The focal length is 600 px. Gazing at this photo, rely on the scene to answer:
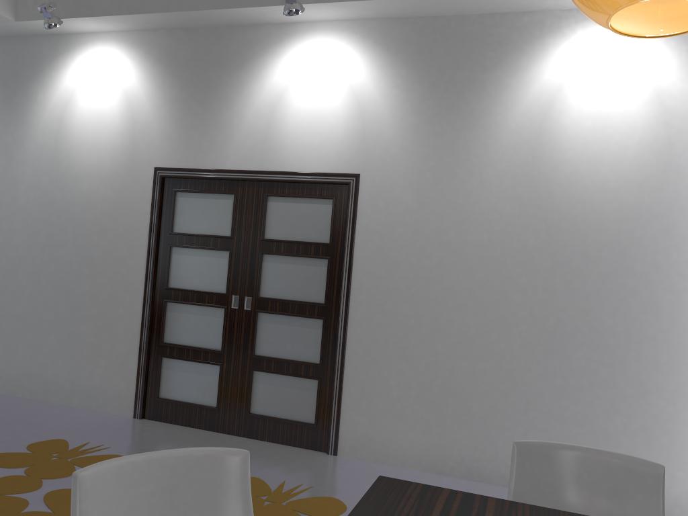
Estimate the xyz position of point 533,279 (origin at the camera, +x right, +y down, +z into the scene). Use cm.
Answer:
(126, 14, 396)

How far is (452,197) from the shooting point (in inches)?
163

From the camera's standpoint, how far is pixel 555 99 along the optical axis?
13.0 feet

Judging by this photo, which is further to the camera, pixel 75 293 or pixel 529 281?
pixel 75 293

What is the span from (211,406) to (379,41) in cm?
306

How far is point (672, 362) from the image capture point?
12.1 ft

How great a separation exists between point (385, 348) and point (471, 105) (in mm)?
1801

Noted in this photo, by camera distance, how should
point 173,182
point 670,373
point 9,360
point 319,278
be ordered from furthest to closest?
point 9,360, point 173,182, point 319,278, point 670,373

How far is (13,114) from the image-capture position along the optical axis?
5366 millimetres

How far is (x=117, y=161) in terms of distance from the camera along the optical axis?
5007mm

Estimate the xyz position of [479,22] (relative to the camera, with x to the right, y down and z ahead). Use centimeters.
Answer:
(94, -163, 413)

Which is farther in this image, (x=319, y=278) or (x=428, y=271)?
(x=319, y=278)

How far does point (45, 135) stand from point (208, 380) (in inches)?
104

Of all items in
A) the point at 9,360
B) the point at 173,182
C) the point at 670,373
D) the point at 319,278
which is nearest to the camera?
the point at 670,373

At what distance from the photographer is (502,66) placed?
4.07m

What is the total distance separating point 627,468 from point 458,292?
82.4 inches

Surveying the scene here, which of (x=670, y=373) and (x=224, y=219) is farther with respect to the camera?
(x=224, y=219)

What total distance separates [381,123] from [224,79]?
4.46ft

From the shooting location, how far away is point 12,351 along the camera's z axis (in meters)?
5.28

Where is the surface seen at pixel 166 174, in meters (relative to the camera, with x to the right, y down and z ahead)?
(-1.45, -0.68, 4.85)

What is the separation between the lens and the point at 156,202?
16.0ft

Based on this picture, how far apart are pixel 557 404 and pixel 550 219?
3.97 ft

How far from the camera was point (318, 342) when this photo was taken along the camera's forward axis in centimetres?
444
